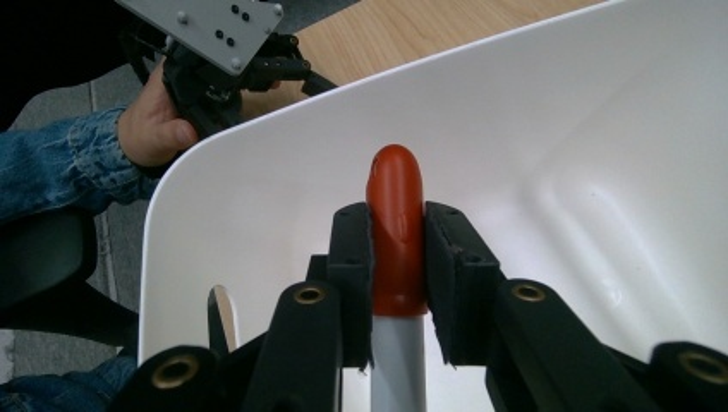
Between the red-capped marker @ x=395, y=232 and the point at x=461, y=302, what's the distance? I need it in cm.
2.6 cm

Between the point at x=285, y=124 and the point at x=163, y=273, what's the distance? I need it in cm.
7.7 cm

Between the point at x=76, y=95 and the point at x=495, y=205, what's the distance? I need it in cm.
159.6 cm

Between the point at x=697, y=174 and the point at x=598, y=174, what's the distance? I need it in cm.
5.3 cm

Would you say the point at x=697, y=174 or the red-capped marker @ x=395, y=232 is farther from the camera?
The point at x=697, y=174

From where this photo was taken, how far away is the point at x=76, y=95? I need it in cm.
132.6 cm

